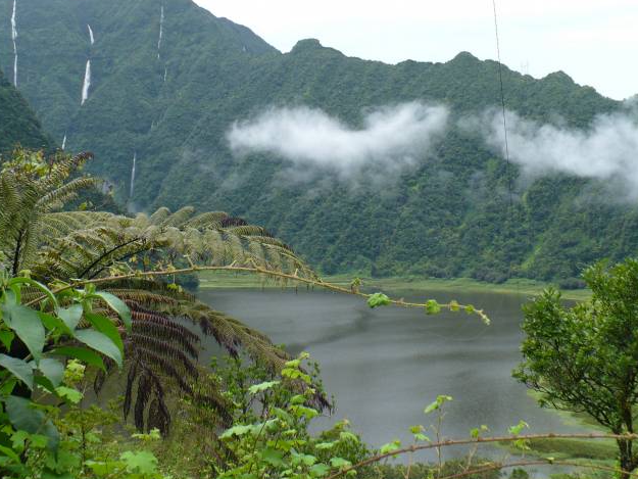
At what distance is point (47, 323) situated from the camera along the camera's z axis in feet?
3.07

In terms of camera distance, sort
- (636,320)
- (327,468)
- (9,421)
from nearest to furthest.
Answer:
(9,421), (327,468), (636,320)

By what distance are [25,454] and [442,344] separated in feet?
123

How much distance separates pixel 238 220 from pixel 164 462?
1.64 m

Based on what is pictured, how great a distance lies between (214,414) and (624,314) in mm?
8636

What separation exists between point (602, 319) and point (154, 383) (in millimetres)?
9119

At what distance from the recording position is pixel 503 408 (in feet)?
76.8

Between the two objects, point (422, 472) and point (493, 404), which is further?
point (493, 404)

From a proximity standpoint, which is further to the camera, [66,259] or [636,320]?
[636,320]

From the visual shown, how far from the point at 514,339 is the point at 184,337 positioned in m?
38.3

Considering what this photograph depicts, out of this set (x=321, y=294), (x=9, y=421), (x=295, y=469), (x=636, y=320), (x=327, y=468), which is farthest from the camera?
(x=321, y=294)

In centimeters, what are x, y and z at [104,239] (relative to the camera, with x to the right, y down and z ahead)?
(-114, 0, 309)

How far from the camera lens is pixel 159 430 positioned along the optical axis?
9.71 ft

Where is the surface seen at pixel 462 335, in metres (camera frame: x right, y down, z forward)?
(10.27, 6.84, 41.24)

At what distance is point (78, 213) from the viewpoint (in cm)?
402

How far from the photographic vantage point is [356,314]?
51.5m

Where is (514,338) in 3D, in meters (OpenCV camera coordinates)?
(13.18, 6.65, 38.83)

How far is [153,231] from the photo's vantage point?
137 inches

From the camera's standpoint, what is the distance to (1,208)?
2.70 m

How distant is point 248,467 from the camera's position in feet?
5.72

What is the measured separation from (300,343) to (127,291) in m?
32.0

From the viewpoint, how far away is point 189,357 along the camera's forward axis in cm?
353
